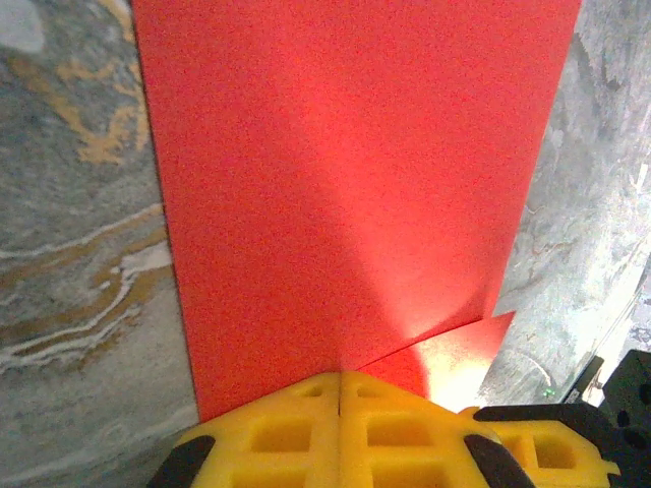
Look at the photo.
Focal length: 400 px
How far is the paper @ (346, 183) located from the point at (429, 244) in mm? Format: JSON -> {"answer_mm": 37}
For this image, determine the depth of the paper @ (346, 183). Measure in mm. Format: JSON -> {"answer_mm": 74}
How far back from the lens is the point at (463, 76) in mm? Format: JSON -> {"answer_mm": 87}
dist the point at (593, 93) to the point at (514, 239) in mm? Format: JSON -> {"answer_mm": 69}
Now find how far the point at (53, 161) is from the point at (310, 317). Measure in mm. Format: JSON -> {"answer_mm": 51}
Need to know if the point at (599, 376) is further from the camera than the point at (429, 244). Format: JSON -> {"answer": true}
Work out how far the point at (310, 317) is from the camera's viewpoint. Measure in mm. Format: JSON -> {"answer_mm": 80}
